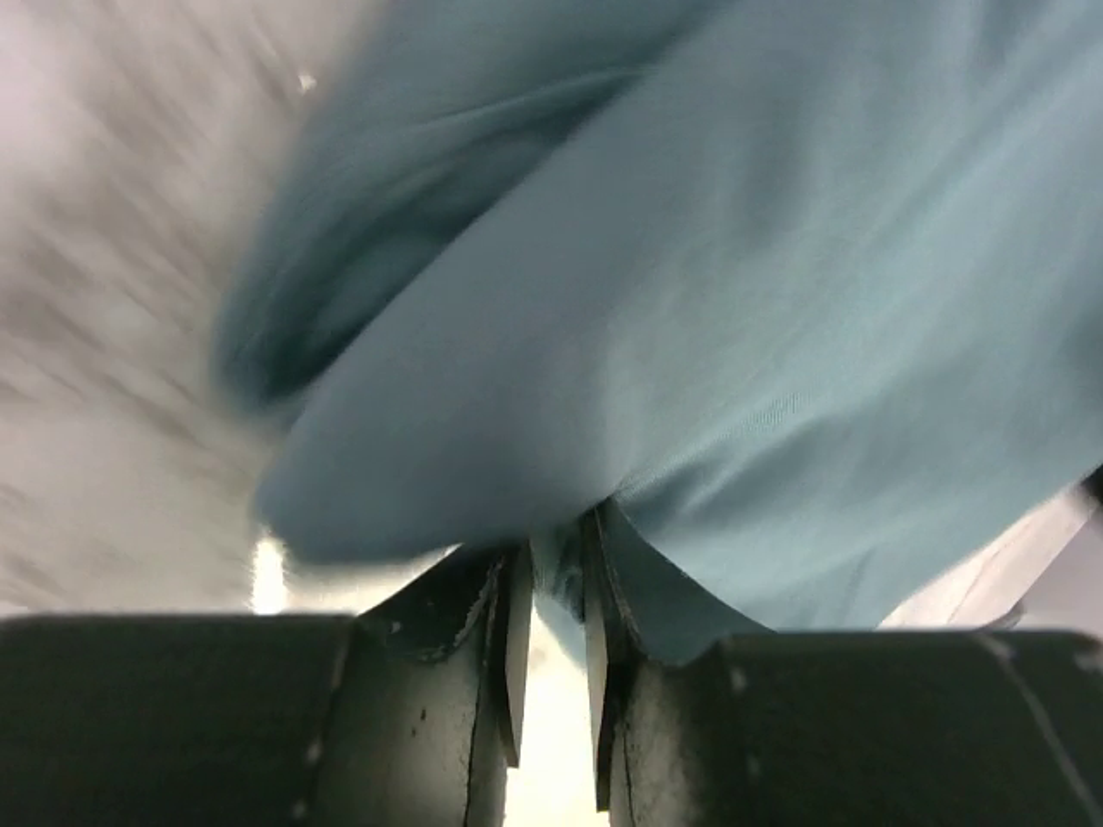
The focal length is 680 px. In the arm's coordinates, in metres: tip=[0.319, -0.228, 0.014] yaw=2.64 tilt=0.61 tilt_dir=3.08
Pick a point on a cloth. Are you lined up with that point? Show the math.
Cloth: at (736, 267)
Where the gripper would land, going straight down: (553, 500)
Offset right in the picture ≈ 0.039 m
Offset up in the picture ≈ 0.048 m
Picture right, in the arm's axes = (cos(yaw), sin(yaw)) = (cos(2.64), sin(2.64)) = (-0.877, 0.481)
Picture up, in the arm's axes = (-sin(yaw), cos(yaw)) = (-0.481, -0.877)
Move = offset right × picture right + offset up × picture up = 0.039 × (-0.877, 0.481) + 0.048 × (-0.481, -0.877) = (-0.057, -0.023) m
Target = tip + move = (0.319, -0.228) + (-0.057, -0.023) = (0.262, -0.251) m
Length of the move = √((-0.057)² + (-0.023)²) = 0.061 m
Lined up (within 0.02 m)? 0.061 ≥ 0.02, so no
